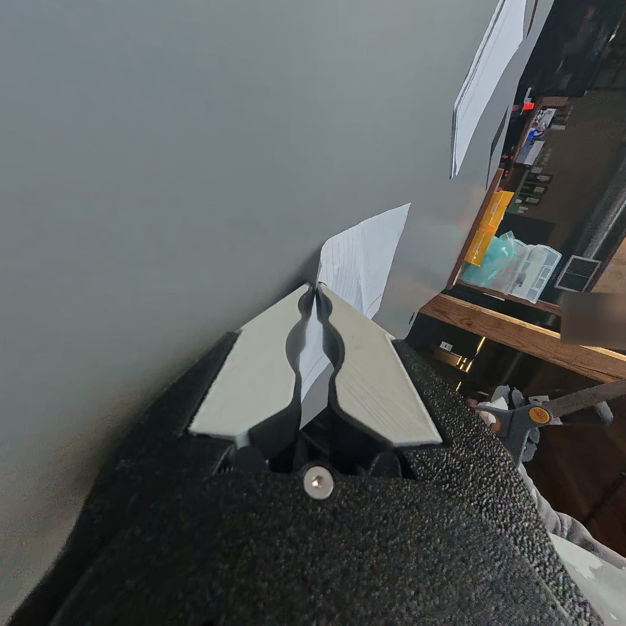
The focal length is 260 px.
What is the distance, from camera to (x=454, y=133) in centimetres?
29.0

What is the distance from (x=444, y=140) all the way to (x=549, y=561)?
331 millimetres

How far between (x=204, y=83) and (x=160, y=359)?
8.1cm

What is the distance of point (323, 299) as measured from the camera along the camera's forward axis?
4.70 inches

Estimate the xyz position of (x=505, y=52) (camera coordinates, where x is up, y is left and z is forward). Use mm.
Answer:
(315, -232, 317)

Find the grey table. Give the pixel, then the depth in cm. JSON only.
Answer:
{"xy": [169, 169], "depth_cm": 6.9}

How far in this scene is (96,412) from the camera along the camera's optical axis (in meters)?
0.078

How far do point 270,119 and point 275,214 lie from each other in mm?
31

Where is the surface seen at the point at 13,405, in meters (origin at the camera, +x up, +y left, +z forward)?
(-0.021, 0.069, 0.060)

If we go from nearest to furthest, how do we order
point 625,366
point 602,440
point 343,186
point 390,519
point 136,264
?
point 390,519
point 136,264
point 343,186
point 625,366
point 602,440

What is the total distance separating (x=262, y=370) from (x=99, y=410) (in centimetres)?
4.9

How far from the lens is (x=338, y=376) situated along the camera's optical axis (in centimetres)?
8.0

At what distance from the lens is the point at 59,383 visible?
0.067m

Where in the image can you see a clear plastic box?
(528, 271)

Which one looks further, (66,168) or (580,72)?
(580,72)

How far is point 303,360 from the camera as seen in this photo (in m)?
0.188

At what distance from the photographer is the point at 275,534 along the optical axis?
4.5cm

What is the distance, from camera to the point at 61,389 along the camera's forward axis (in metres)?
0.068

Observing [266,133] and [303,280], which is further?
[303,280]
